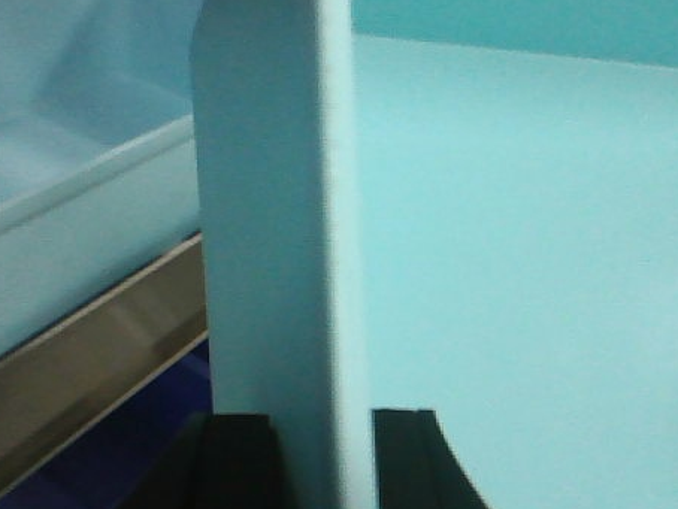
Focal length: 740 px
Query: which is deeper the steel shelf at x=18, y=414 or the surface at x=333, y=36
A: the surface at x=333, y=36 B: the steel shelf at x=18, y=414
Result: B
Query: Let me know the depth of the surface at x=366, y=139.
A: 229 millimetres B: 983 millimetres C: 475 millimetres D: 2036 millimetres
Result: A
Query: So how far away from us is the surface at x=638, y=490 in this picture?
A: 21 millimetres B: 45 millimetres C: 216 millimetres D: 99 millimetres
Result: C
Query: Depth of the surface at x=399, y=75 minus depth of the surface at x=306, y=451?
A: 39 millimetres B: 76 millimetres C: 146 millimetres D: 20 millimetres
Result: C
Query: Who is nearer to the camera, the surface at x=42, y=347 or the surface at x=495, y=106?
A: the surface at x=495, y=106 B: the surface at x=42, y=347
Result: A
